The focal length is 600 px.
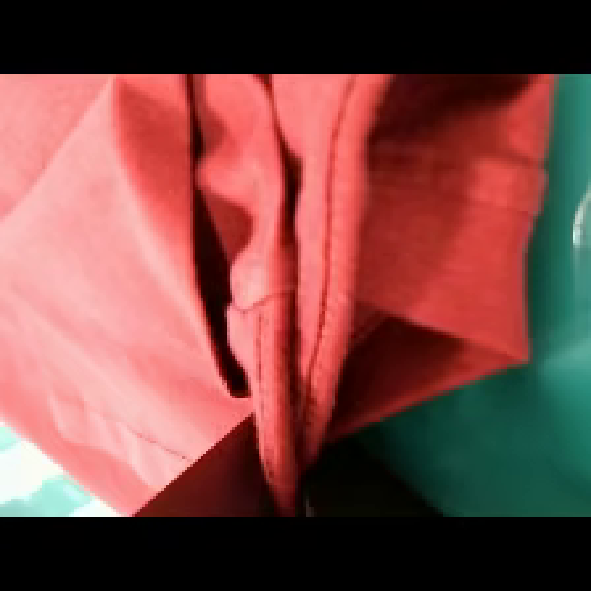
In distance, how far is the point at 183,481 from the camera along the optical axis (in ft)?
0.377

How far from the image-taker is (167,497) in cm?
10.9

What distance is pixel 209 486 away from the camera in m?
0.112

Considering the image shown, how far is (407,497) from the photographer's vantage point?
111 mm
